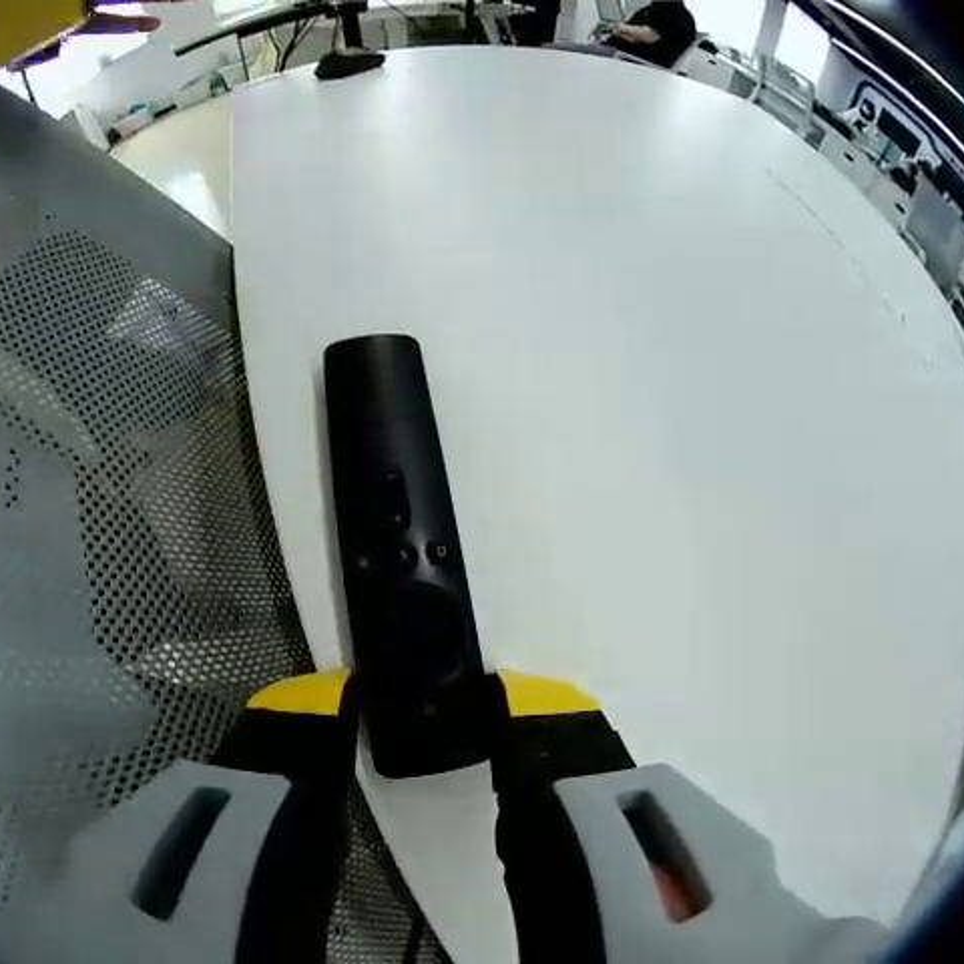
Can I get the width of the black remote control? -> Approx. 3.7 cm
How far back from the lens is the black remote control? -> Approx. 11.3 cm
